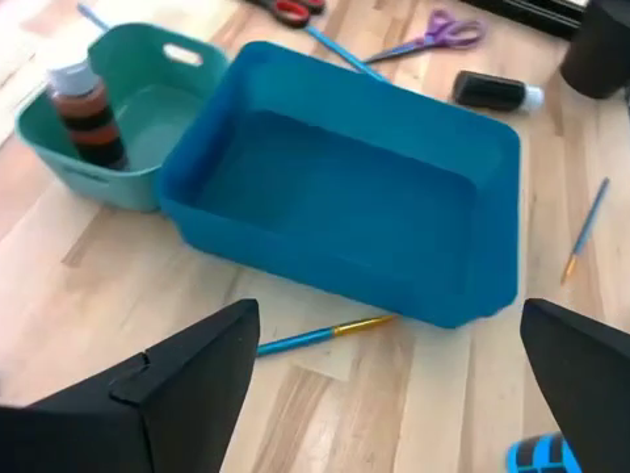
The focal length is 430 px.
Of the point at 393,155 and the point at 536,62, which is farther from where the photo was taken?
the point at 536,62

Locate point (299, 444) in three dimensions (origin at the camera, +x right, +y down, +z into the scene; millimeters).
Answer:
(-9, 134, 273)

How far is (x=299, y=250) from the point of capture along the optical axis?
27.6 cm

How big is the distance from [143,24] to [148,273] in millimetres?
211

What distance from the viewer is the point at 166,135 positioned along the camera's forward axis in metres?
0.385

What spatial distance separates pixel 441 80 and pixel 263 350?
37.7 cm

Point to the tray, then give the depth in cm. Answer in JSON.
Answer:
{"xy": [351, 197], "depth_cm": 38.3}

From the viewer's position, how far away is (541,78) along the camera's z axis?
1.733 feet

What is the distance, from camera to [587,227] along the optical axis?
1.318ft

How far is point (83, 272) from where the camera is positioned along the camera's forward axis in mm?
315

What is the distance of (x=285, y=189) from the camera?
0.377m

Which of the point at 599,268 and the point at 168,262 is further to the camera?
the point at 599,268

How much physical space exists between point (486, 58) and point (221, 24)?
32.9cm

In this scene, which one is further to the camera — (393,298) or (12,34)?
(12,34)

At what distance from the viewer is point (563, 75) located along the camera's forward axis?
53.6 centimetres

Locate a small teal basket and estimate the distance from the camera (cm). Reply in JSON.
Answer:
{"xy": [155, 132], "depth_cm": 38.6}

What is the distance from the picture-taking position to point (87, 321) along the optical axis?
297mm

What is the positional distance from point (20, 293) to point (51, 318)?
2.9cm

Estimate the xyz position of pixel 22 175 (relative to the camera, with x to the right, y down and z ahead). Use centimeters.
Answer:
(-22.6, -4.7, 35.0)
